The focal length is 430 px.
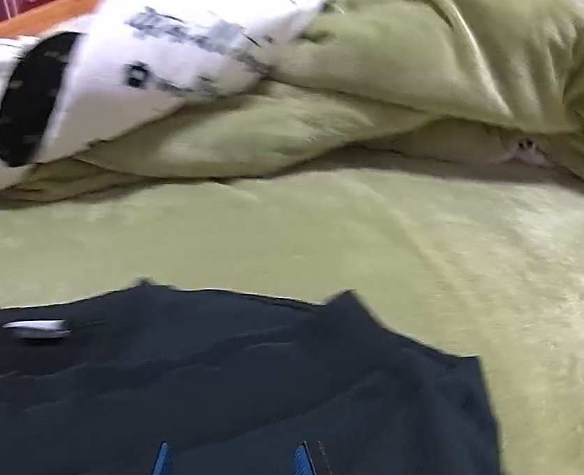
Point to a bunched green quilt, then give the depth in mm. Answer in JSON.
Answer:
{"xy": [502, 78], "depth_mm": 383}

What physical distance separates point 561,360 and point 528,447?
7.8cm

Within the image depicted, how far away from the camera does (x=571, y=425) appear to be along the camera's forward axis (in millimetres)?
196

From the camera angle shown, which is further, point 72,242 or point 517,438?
point 72,242

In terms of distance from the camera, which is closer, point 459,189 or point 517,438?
point 517,438

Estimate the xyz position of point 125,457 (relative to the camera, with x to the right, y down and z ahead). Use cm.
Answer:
(-8.1, 10.5, 17.8)

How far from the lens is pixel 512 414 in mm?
206

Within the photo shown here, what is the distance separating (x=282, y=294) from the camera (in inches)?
11.47

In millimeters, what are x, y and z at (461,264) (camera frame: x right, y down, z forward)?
(132, 15, 317)

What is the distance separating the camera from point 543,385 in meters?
0.220

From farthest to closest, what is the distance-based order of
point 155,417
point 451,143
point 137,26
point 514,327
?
1. point 451,143
2. point 137,26
3. point 514,327
4. point 155,417

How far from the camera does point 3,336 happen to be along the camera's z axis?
10.15 inches

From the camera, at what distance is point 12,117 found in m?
0.391

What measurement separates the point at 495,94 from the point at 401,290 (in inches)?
9.82

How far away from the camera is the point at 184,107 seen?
1.410 ft

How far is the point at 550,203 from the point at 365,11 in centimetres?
28.2

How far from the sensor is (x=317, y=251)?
33.2cm

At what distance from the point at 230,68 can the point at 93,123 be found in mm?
146
